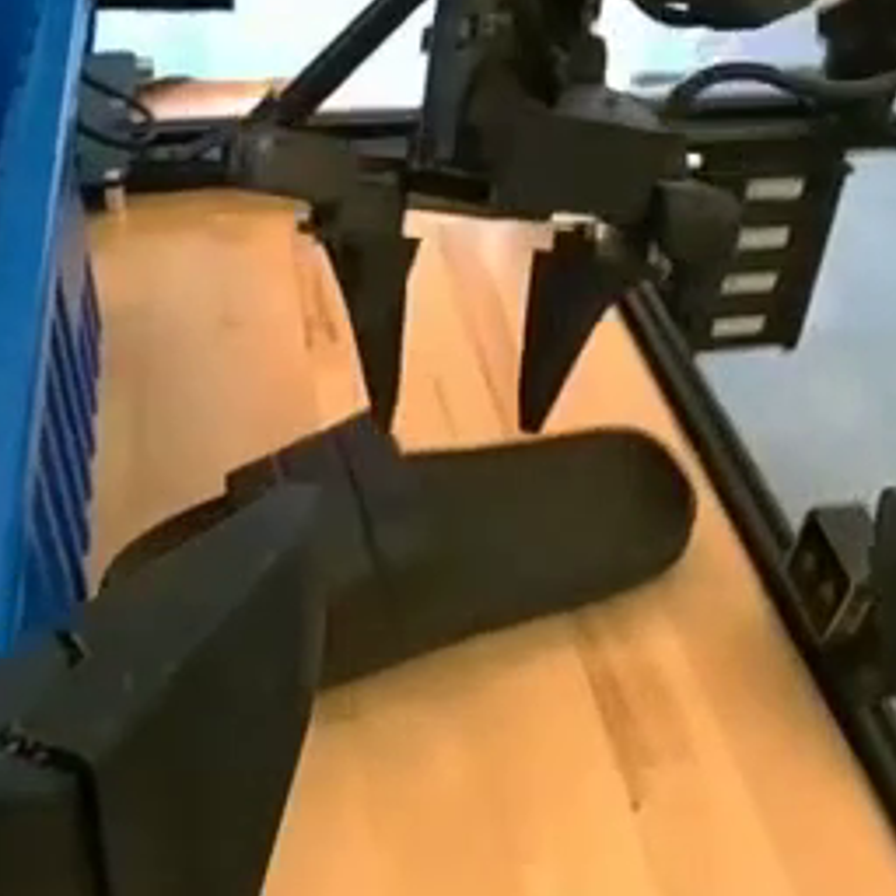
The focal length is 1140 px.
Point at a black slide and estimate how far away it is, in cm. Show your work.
Pixel: (474, 540)
Edge pixels: (360, 416), (435, 649)
Span in pixels = √((435 - 360)² + (649 - 416)²) = 245 px
True span ≈ 10.6 cm
Distance = focal length · true span / span in pixels = 1140 · 10.6 / 245 = 49.3 cm
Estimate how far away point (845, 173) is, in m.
0.917
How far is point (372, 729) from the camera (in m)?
0.461
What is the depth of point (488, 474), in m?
0.530
